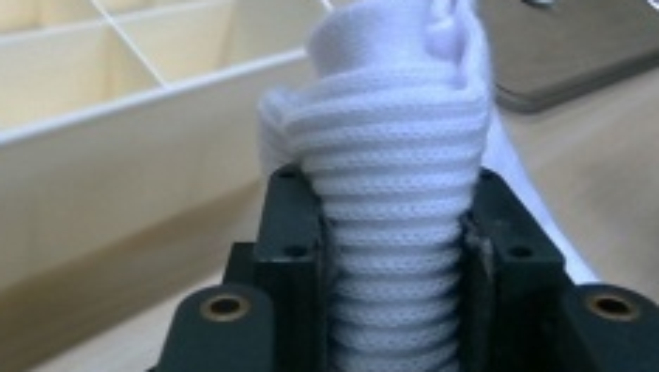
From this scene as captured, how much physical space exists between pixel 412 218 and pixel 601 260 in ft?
0.803

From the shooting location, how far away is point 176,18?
9.48 inches

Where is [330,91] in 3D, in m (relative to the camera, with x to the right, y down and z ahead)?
(0.000, -0.014, 0.090)

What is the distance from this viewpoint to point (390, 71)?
0.290 ft

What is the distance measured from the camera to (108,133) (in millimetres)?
162

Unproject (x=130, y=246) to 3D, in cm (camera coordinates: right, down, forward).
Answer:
(-7.1, 2.2, 22.1)

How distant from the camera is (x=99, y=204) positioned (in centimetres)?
18.8

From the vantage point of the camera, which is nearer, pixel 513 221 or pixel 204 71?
pixel 513 221

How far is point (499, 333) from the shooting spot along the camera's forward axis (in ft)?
0.251

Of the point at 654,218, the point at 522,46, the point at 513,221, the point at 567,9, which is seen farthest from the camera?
the point at 567,9

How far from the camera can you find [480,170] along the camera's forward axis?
0.096 meters

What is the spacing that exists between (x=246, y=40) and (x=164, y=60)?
35 mm

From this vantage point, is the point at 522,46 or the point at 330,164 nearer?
the point at 330,164

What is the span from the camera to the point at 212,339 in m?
0.064

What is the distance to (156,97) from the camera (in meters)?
0.163

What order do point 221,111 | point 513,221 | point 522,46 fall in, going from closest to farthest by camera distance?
point 513,221
point 221,111
point 522,46

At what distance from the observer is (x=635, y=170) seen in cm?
36.1

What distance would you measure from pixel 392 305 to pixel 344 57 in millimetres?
38

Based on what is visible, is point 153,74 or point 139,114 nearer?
point 139,114

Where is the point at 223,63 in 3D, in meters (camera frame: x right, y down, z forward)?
(-0.047, -0.055, 0.273)

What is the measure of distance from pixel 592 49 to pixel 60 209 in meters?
0.400

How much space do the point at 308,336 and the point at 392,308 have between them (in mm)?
16
